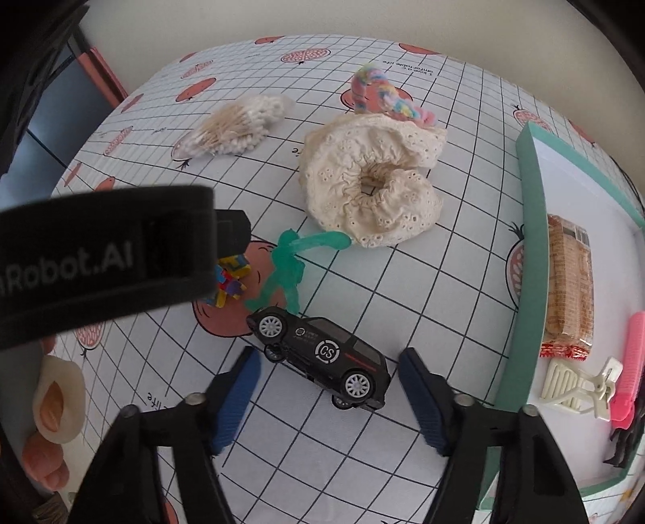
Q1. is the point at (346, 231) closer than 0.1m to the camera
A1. No

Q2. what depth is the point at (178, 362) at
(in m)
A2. 0.133m

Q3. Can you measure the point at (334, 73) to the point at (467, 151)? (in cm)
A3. 17.9cm

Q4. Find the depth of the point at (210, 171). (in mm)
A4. 179mm

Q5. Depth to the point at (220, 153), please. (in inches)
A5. 7.2in

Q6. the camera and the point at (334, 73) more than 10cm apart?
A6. Yes

